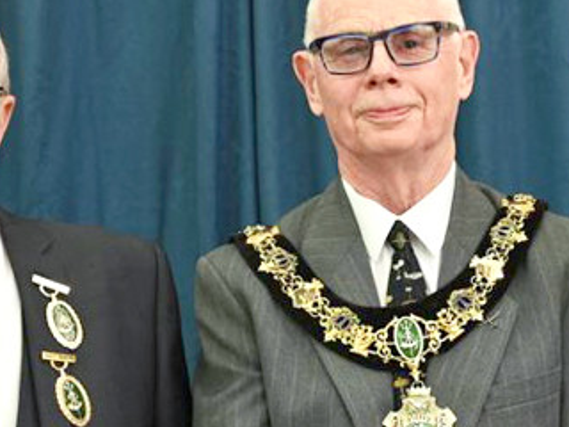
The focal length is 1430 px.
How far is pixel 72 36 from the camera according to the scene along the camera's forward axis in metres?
3.95

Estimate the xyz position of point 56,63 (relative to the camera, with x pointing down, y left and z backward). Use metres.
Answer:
(-0.40, 0.61, -3.95)

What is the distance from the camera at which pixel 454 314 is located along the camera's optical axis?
1.99 m

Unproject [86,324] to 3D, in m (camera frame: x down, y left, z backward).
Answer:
(0.16, 0.28, -2.06)

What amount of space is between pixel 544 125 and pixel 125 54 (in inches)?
45.1

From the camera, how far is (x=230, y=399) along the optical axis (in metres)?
2.01

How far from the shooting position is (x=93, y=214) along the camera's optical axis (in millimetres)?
3970

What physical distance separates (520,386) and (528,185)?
1890 mm

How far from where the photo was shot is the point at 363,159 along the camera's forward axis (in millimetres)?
2056

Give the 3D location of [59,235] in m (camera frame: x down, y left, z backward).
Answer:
(0.03, 0.33, -2.15)

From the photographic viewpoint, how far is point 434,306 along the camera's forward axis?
200cm

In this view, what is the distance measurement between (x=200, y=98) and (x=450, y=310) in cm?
194

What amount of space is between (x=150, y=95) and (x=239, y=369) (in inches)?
79.6

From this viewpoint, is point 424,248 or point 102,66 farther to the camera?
point 102,66

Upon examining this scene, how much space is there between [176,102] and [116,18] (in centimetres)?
27

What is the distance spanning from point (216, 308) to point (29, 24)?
1964mm

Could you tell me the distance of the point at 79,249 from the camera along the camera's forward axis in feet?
6.99

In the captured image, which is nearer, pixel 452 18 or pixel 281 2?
pixel 452 18

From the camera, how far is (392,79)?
2.00 meters

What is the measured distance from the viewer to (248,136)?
385 centimetres

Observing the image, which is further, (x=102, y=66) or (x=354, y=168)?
(x=102, y=66)
